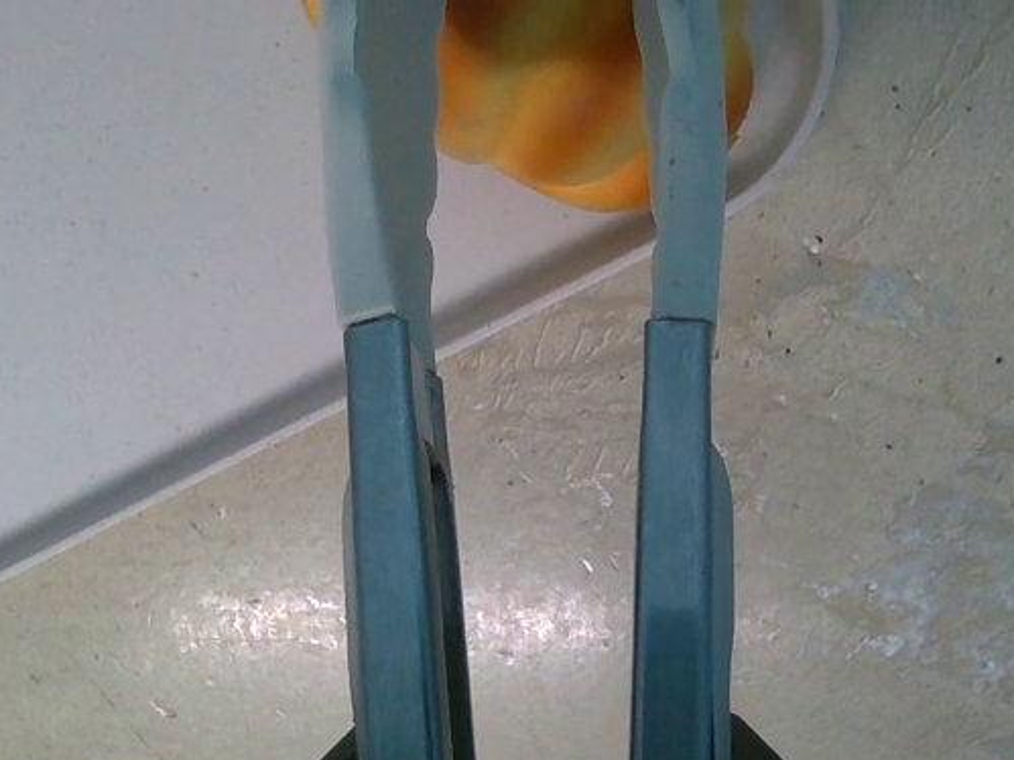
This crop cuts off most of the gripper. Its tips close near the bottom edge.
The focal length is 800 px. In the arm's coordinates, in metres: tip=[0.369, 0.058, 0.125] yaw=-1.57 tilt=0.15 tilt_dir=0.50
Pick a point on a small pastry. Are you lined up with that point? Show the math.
Small pastry: pixel (547, 112)
Going straight down, the gripper lands at: (583, 453)
Error right in the picture ~ -0.005 m
Error up in the picture ~ 0.077 m
Picture right, in the arm's axes = (cos(yaw), sin(yaw)) = (cos(-1.57), sin(-1.57)) = (0.001, -1.000)
Picture up, in the arm's axes = (-sin(yaw), cos(yaw)) = (1.000, 0.001)
Move = error right * picture right + error up * picture up = -0.005 * (0.001, -1.000) + 0.077 * (1.000, 0.001) = (0.077, 0.005) m
Target = tip + move = (0.369, 0.058) + (0.077, 0.005) = (0.446, 0.063) m
Length of the move = sqrt(0.077**2 + 0.005**2) = 0.077 m
Lined up (within 0.02 m)? 0.077 >= 0.02, so no
